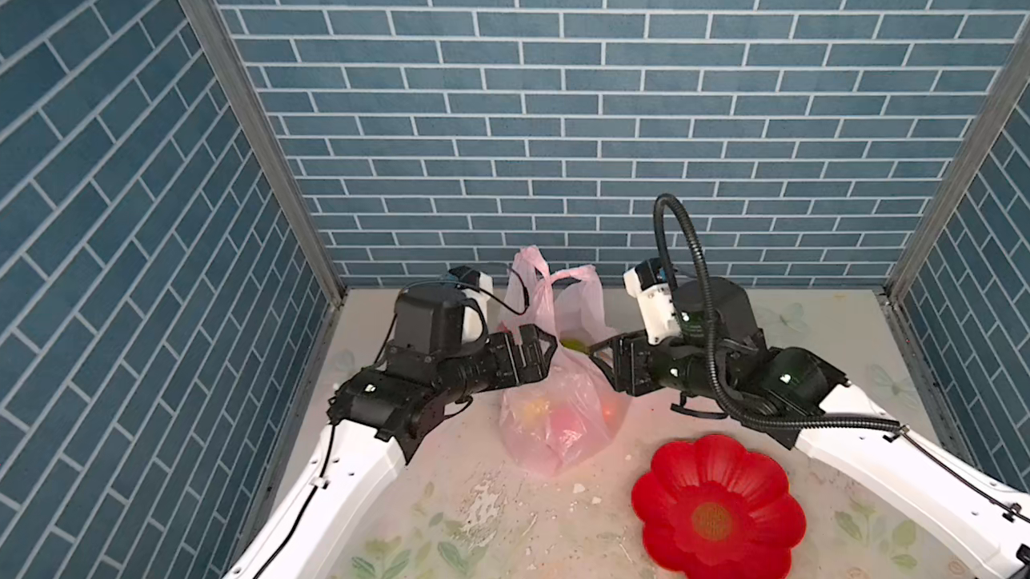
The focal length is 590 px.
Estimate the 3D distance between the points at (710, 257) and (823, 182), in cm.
25.4
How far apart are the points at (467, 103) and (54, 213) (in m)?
0.55
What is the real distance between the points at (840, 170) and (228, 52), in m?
1.01
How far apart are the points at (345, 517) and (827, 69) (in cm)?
91.3
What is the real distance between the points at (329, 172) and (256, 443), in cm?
48.8
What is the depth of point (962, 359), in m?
1.07
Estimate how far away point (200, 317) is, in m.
0.84
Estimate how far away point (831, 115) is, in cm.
97.2
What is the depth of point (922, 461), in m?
0.47
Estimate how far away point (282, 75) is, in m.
0.92
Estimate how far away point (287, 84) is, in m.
0.93
